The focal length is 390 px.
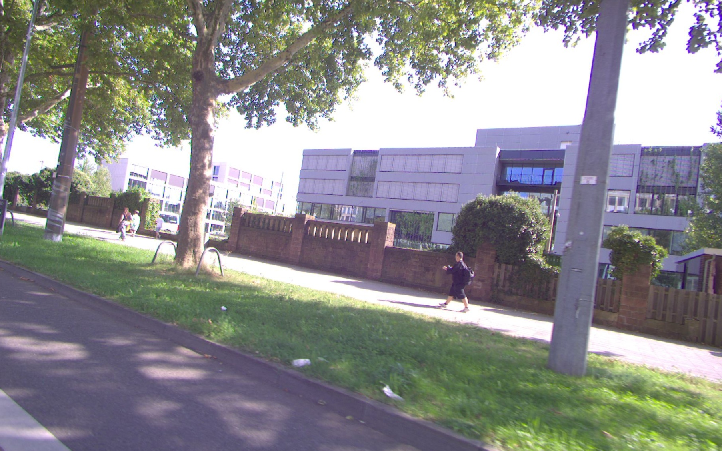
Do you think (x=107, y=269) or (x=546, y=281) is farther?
(x=546, y=281)

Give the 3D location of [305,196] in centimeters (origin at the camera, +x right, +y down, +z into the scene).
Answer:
(-921, -463, 6525)

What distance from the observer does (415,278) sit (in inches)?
639

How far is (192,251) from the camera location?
10242 millimetres

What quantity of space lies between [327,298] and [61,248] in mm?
8758

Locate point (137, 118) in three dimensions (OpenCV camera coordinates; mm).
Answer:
(-11725, -5371, 21033)

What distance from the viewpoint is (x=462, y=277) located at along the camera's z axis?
11.2m

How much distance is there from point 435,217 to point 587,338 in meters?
47.6

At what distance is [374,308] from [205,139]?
237 inches

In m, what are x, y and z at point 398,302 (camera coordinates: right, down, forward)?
(1.09, 2.15, 11.38)

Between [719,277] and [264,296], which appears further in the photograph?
[719,277]

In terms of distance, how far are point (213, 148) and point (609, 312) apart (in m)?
12.8

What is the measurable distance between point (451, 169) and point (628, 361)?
46587mm

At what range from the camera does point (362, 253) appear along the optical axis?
58.4 feet

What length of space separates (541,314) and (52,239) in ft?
57.1

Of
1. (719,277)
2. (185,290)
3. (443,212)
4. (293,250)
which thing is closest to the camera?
(185,290)

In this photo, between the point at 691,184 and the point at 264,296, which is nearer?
the point at 264,296

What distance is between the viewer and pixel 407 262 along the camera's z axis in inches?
650

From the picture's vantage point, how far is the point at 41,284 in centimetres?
698

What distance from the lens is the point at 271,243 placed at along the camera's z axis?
68.4ft

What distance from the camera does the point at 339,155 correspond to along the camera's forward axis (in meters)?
62.7

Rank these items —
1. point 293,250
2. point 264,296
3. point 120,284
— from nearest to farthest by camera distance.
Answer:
point 120,284 < point 264,296 < point 293,250

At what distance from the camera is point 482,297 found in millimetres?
14563
